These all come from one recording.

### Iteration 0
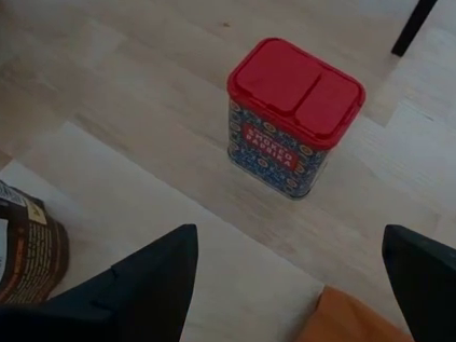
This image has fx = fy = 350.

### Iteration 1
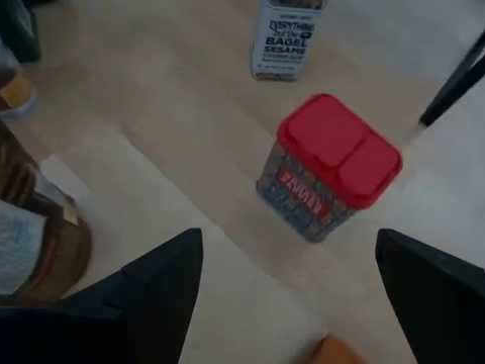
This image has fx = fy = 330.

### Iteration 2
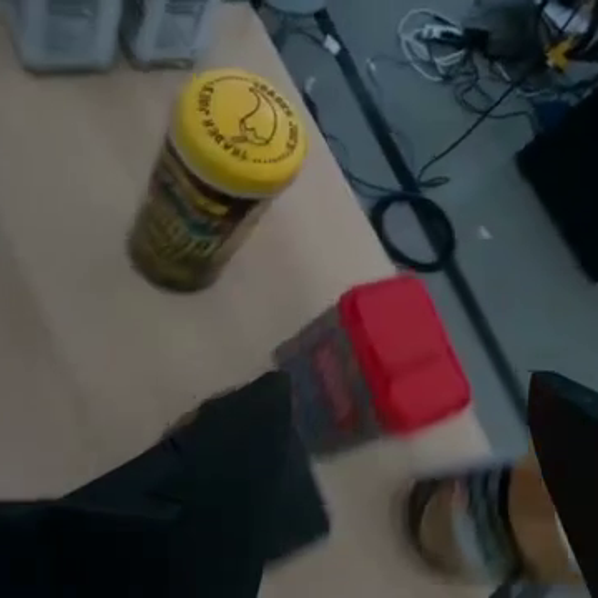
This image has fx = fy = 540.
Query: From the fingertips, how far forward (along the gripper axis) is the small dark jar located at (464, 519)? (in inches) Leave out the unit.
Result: 3.7
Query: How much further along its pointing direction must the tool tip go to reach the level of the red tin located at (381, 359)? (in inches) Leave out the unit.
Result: 4.0
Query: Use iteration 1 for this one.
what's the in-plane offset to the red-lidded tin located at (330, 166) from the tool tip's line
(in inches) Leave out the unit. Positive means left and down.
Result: [-1.1, -0.1]
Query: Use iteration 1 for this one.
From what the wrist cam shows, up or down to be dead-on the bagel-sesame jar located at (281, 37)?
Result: up
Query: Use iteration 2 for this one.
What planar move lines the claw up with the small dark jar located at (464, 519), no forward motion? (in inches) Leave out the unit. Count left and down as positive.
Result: [-1.4, 4.7]
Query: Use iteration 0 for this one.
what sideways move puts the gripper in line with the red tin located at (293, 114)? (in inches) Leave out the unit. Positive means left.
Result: -0.3
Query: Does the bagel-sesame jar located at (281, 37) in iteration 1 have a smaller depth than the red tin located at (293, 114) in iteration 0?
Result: no
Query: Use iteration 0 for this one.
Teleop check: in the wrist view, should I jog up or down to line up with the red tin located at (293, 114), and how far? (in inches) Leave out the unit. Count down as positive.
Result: -0.8
